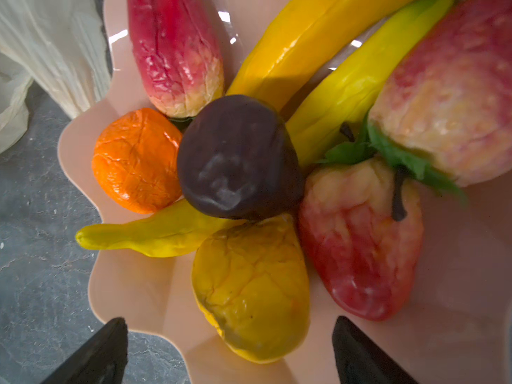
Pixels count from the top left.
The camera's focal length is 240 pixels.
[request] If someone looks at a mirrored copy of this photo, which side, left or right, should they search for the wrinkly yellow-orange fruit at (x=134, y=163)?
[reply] right
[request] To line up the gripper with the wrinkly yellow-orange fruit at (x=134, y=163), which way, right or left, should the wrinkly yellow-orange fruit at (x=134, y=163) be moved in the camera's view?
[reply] right
